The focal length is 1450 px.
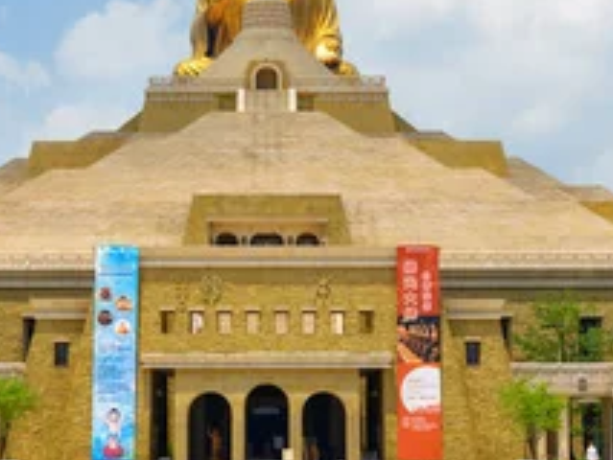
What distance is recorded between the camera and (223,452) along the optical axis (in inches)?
1964

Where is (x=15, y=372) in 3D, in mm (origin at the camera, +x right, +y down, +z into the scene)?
(-9829, 4816, 48674)

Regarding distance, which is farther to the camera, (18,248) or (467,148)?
(467,148)

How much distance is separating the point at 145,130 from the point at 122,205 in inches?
479

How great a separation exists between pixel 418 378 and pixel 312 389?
347cm

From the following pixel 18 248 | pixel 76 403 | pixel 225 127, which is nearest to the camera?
pixel 76 403

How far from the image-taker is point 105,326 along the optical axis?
46891 mm

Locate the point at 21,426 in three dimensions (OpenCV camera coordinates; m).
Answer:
(-9.27, 6.41, 46.83)

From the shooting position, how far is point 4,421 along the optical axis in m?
47.1

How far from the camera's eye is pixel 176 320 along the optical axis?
47.7 metres

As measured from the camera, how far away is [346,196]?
201ft

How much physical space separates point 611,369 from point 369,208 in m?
15.1

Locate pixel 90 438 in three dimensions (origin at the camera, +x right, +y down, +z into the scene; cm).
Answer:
(-697, 674, 4658)

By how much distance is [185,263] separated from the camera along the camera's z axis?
158 feet

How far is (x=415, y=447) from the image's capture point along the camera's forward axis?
4562cm

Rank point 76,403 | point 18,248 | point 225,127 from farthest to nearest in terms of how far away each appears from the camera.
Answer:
point 225,127
point 18,248
point 76,403

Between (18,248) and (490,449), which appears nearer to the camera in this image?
(490,449)

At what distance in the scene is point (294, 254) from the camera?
48.4m

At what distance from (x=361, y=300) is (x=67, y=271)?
12170 mm

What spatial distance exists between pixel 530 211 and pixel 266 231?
11076 mm

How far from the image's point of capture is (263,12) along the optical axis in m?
79.8

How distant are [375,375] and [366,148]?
1837 centimetres

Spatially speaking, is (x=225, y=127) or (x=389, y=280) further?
(x=225, y=127)
